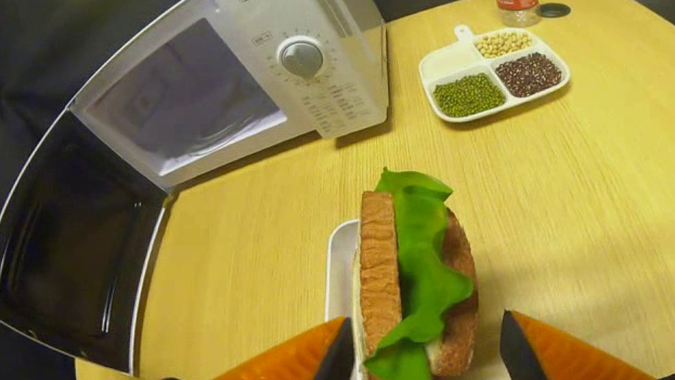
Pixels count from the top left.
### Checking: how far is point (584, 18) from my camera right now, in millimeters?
320mm.

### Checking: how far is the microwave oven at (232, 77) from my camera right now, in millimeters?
392mm.

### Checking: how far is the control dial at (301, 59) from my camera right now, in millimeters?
299mm.

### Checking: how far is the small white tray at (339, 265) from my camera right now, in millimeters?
253mm.

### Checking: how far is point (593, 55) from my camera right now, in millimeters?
283mm.

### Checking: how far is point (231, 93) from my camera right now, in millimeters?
418mm.

